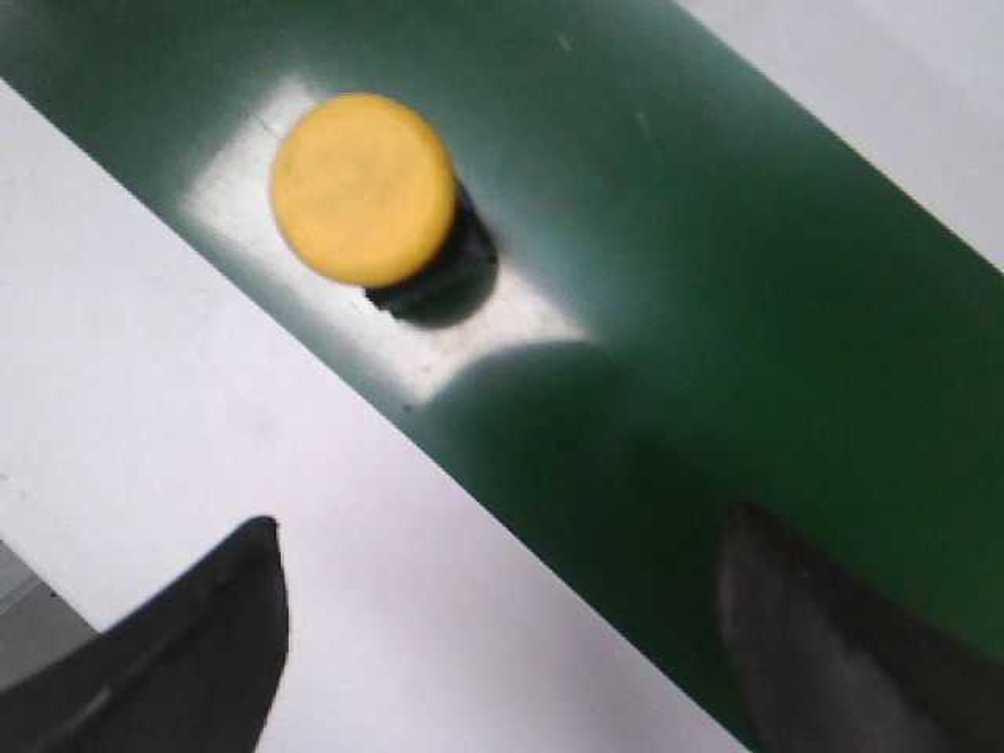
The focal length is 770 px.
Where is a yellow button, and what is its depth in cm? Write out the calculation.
Position in the image: (364, 184)
Endpoints: (279, 147), (448, 231)
Size in the image = sqrt((448 - 279)^2 + (231 - 147)^2) = 189 px
Actual size ≈ 4.3 cm
Depth = focal length * actual size / size in the image = 770 * 4.3 / 189 = 17.5 cm
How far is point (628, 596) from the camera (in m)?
0.223
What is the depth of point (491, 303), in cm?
22.7
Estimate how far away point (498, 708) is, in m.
0.293
